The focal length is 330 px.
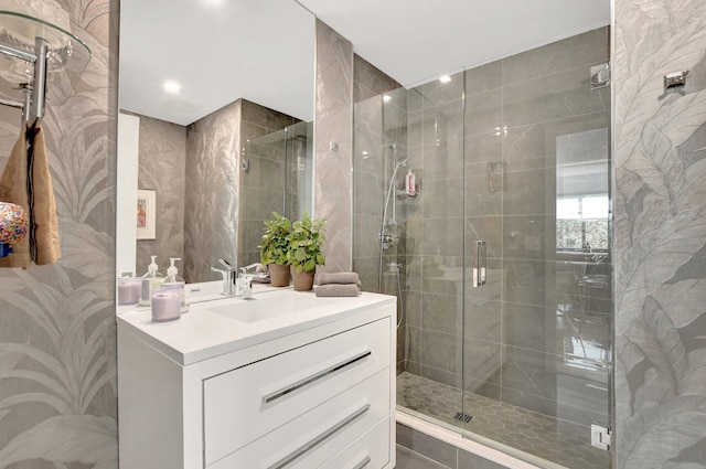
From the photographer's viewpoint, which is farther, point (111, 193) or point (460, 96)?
point (460, 96)

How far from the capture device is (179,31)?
1.33 metres

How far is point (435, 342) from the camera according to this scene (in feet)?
8.25

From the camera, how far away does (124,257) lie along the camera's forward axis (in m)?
1.17

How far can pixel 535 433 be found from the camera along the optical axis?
187 centimetres

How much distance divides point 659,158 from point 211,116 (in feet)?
5.86

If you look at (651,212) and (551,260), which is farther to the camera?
(551,260)

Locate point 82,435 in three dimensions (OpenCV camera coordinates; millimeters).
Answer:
(-849, 629, 1041)

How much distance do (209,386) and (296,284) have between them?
2.84 feet

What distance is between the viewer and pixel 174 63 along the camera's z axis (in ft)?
4.41

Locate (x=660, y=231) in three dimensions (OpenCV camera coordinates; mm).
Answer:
(1148, -12, 1241)

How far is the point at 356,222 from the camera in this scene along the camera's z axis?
7.19 ft

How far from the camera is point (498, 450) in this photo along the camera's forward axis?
5.49 feet

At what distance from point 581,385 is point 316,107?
2.19 meters

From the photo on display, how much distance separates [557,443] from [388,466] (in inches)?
38.6

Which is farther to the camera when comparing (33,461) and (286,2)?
(286,2)

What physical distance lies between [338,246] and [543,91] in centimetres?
160

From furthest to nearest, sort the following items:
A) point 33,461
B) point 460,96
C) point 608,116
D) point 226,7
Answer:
point 460,96 → point 608,116 → point 226,7 → point 33,461

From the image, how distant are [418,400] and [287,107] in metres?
2.02

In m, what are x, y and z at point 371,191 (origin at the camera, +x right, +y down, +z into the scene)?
(0.13, -0.30, 2.32)

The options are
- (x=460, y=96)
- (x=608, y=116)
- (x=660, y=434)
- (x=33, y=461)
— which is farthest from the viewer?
(x=460, y=96)

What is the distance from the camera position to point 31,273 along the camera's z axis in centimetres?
95

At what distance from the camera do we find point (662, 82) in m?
1.24
